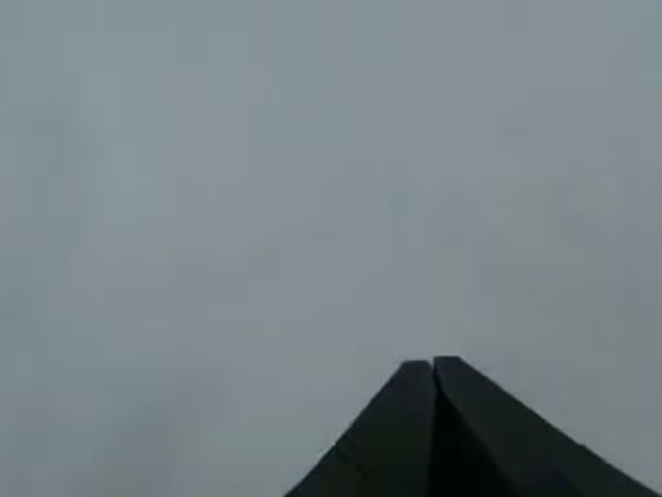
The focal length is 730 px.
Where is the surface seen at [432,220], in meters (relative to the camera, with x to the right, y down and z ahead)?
(0.022, -0.006, 0.153)

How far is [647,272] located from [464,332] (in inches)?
1.58

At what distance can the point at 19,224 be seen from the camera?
163mm

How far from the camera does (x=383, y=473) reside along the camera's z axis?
0.068 m

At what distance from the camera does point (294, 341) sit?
15.3 cm

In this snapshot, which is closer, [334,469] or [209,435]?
[334,469]

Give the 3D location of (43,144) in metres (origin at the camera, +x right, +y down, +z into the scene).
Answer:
(-0.064, -0.023, 0.164)

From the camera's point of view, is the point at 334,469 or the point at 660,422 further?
the point at 660,422

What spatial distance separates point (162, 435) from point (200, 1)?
0.315ft

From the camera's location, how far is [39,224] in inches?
6.38

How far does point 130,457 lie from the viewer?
0.503 ft

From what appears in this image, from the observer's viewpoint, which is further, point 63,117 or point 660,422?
point 63,117

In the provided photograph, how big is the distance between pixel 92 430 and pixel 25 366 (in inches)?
0.81

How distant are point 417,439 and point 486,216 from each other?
85 millimetres

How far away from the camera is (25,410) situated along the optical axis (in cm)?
15.7

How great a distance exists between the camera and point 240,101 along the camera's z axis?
0.161 meters

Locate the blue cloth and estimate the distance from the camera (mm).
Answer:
(376, 148), 157 mm

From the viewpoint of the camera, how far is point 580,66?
0.507 ft
